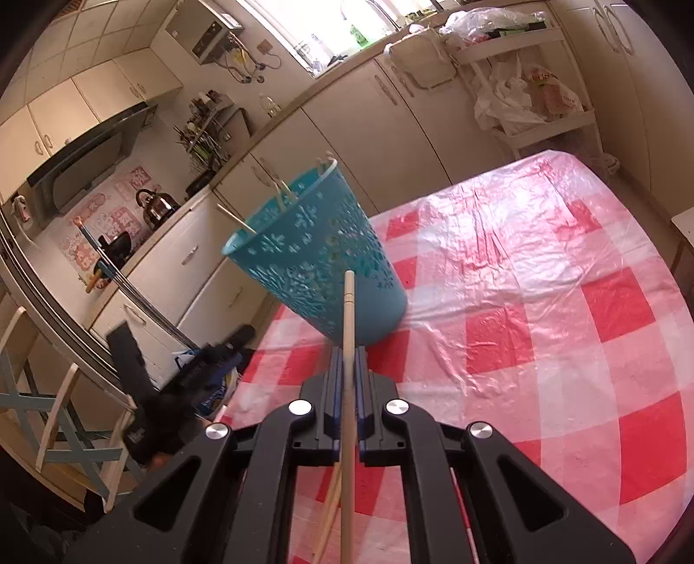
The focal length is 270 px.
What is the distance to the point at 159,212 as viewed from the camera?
125.7 centimetres

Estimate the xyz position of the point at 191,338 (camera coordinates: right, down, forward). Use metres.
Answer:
(-0.749, 0.227, 1.094)

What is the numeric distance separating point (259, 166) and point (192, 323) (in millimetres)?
836

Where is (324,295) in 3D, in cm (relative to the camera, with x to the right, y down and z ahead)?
(-2.1, 0.4, 22.0)

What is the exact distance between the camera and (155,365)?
922 mm

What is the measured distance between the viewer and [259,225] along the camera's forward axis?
0.896 feet

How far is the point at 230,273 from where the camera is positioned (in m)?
1.350

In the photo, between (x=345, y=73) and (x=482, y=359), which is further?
(x=345, y=73)

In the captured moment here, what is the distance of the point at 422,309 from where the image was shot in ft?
0.849

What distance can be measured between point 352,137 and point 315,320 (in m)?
0.973

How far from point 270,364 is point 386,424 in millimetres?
296

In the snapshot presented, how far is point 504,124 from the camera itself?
56.0 centimetres

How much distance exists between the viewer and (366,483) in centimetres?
16.1

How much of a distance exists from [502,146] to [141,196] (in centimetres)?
188.2

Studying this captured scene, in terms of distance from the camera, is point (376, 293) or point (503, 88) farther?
point (503, 88)

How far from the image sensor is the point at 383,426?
0.076 meters

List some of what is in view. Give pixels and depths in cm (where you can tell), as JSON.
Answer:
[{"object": "red-and-white checked plastic cloth", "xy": [542, 304], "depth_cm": 17.4}, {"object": "teal perforated basket", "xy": [321, 265], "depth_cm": 20.2}, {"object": "wooden chopstick", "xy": [348, 313]}]

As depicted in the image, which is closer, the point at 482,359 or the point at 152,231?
the point at 482,359
